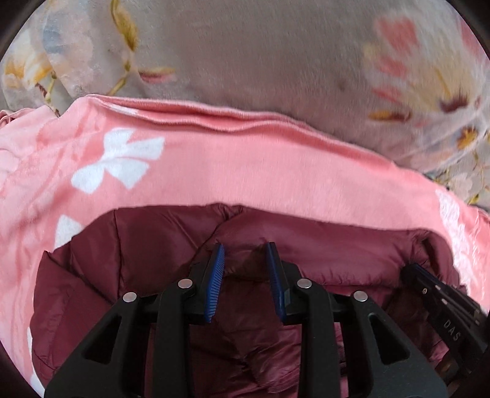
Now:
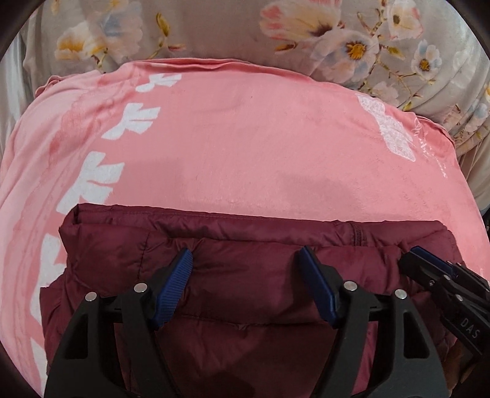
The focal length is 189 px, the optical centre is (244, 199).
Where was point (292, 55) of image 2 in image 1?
[391, 132]
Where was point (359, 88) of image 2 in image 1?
[437, 176]
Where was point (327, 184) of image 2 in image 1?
out of view
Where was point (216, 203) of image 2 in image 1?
out of view
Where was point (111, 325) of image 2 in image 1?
on the gripper
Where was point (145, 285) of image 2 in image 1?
on the gripper
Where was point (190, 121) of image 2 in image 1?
hidden
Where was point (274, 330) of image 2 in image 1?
moved
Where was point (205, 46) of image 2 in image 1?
[219, 78]
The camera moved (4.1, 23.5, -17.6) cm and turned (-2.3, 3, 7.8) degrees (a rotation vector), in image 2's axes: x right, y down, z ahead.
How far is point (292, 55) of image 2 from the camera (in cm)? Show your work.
Same point in image 1: (391, 132)
Lens distortion: too large to triangulate
Depth by eye ≈ 34.7 cm
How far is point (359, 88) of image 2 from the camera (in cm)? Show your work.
Same point in image 1: (437, 176)
Lens distortion: too large to triangulate
Depth by eye ≈ 44.3 cm
